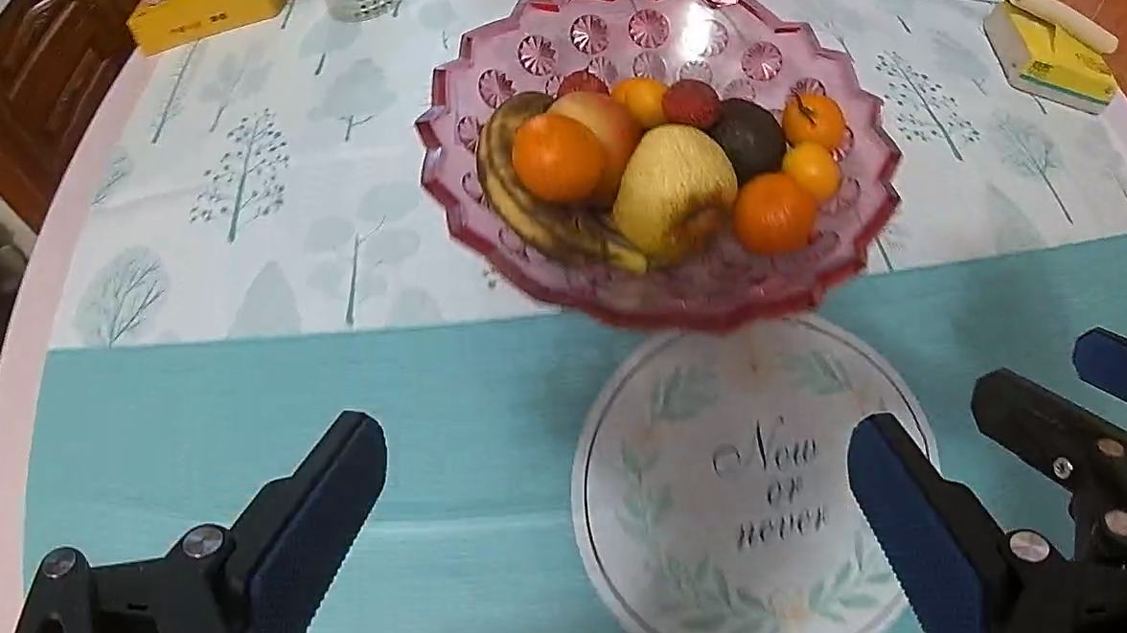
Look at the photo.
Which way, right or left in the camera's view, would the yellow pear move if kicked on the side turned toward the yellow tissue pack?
left
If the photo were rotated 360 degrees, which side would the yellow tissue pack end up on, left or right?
right
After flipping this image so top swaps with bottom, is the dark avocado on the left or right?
right
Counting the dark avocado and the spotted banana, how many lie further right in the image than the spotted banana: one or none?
one
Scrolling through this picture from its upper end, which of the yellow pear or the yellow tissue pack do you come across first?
the yellow tissue pack
